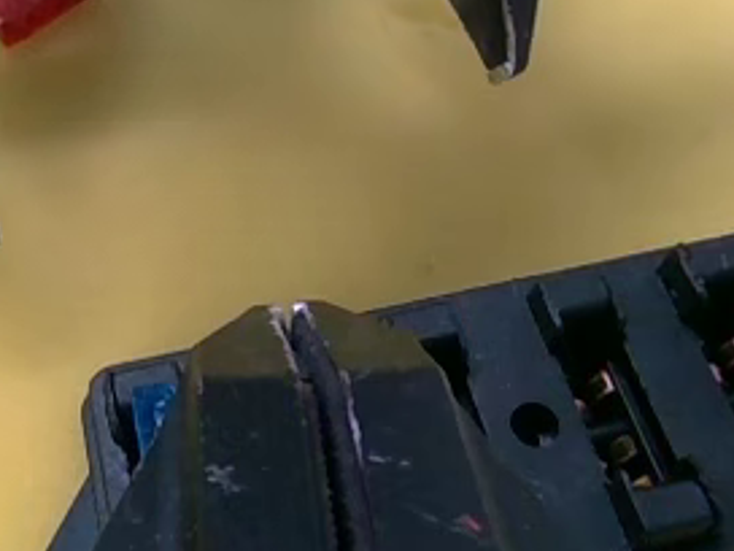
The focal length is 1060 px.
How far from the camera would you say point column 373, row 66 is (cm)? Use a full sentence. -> Measured from the camera, point column 373, row 66 is 17.3 centimeters away.
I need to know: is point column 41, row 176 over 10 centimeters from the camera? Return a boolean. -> true
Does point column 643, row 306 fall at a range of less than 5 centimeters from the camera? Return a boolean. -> false
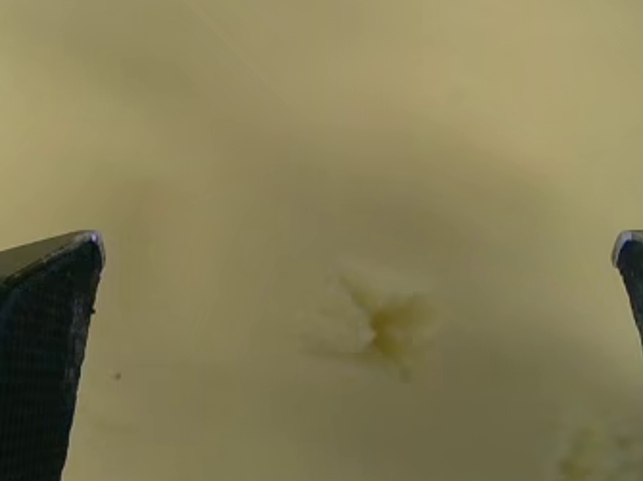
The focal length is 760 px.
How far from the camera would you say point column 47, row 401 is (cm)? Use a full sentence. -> Measured from the camera, point column 47, row 401 is 8.2 centimeters away.
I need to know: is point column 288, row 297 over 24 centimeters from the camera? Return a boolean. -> false
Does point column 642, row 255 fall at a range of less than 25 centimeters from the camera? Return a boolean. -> true
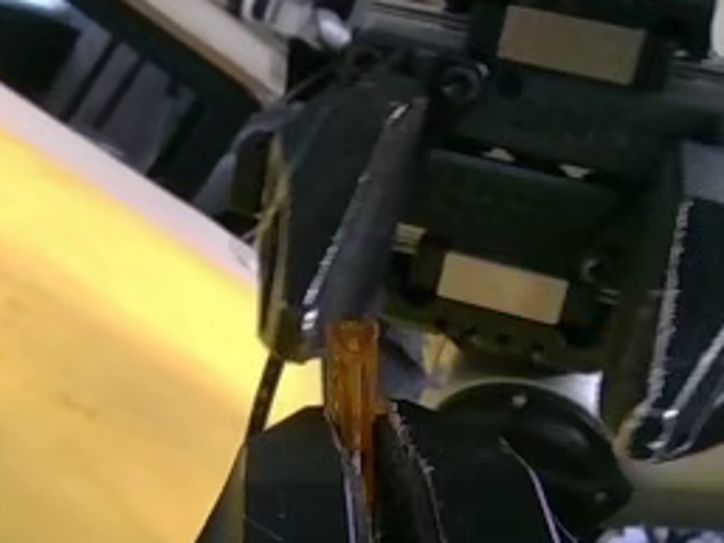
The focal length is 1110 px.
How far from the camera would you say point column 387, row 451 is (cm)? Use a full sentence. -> Measured from the camera, point column 387, row 451 is 8.4 centimeters away.
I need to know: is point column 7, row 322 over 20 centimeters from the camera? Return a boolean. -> true
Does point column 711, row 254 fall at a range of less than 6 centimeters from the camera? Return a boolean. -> false
